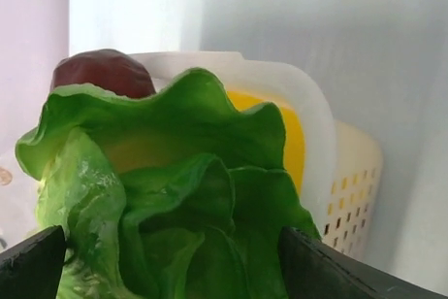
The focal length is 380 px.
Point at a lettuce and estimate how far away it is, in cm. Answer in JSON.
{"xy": [167, 186], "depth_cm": 12.1}
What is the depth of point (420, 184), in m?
0.21
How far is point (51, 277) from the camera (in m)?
0.13
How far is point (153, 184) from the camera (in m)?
0.12
